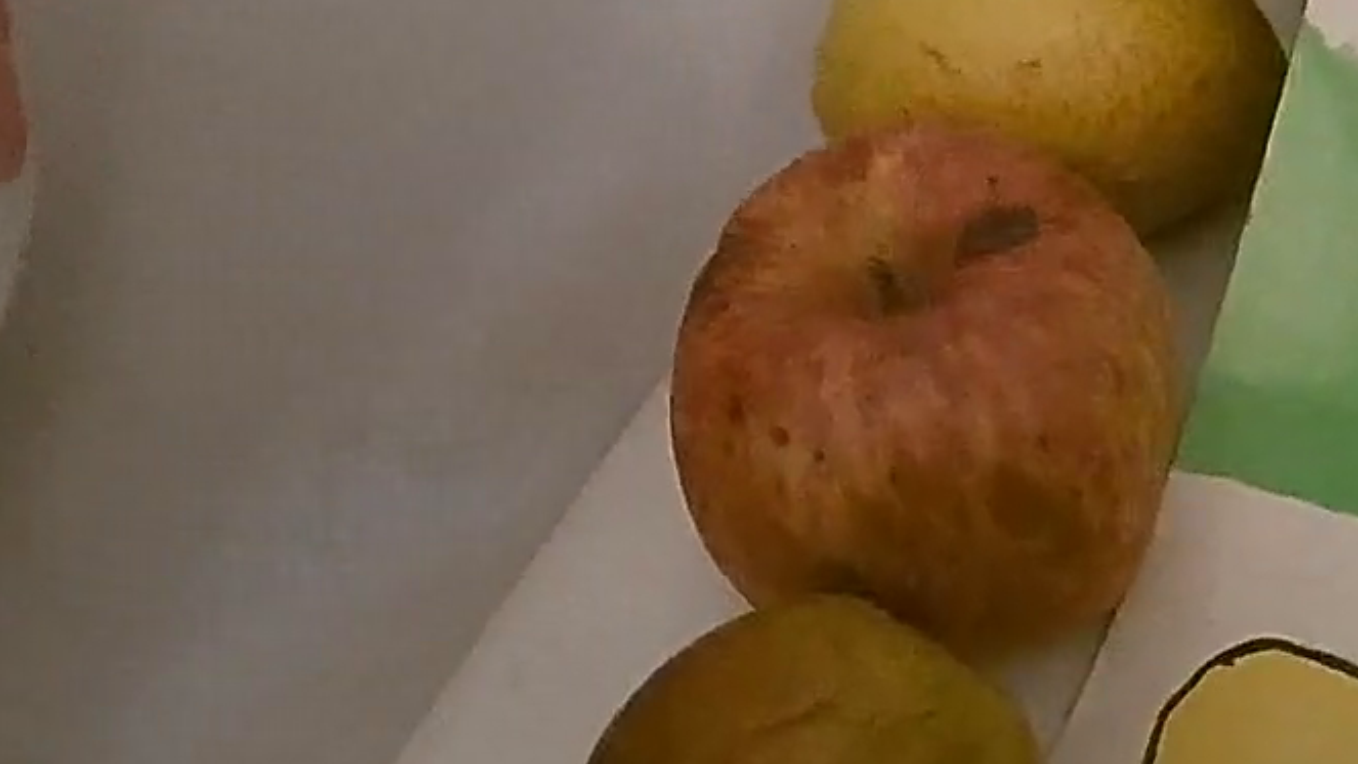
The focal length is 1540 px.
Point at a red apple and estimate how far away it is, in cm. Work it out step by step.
Location: (924, 396)
Endpoints: (682, 320), (1173, 443)
Span in the image = √((1173 - 682)² + (443 - 320)²) = 506 px
Physical span ≈ 6.1 cm
Distance from the camera = focal length × physical span / span in the image = 1540 × 6.1 / 506 = 18.6 cm
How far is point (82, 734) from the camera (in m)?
0.184
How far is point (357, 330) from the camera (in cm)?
20.0
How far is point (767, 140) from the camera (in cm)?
24.3
